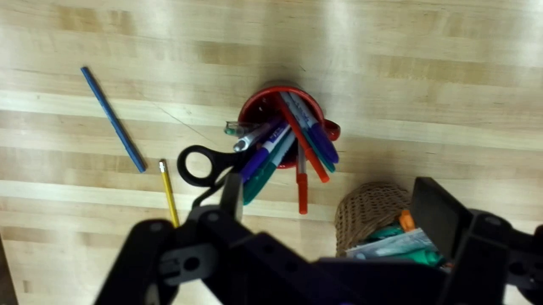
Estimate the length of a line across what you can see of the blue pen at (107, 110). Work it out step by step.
Physical size ≈ 14.8 cm
Endpoints: (82, 67), (144, 171)
Size in pixels = sqrt((144 - 82)^2 + (171 - 67)^2) = 121 px
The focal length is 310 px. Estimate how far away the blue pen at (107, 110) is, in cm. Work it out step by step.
Distance from the camera = focal length * physical size / size in pixels = 310 * 14.8 / 121 = 37.9 cm
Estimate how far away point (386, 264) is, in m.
0.09
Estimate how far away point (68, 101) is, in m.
0.40
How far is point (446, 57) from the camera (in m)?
0.37
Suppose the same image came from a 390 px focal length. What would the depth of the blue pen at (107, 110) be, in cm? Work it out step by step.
Distance from the camera = focal length * physical size / size in pixels = 390 * 14.8 / 121 = 47.7 cm
